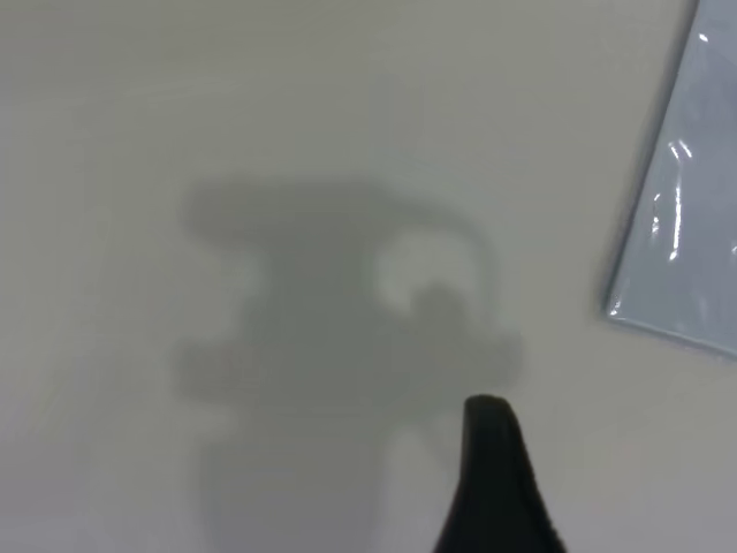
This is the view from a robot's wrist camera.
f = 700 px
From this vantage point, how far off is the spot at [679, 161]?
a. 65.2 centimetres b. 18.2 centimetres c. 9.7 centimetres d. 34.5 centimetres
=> d. 34.5 centimetres
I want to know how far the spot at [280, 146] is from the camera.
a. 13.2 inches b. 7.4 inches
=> a. 13.2 inches
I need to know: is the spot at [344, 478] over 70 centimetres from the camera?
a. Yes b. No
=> b. No
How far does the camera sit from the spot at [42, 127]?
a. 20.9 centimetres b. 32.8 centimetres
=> b. 32.8 centimetres
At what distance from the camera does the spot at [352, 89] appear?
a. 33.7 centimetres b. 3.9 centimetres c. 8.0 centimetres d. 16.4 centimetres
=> a. 33.7 centimetres
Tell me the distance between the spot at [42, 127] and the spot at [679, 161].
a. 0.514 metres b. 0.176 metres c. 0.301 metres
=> c. 0.301 metres
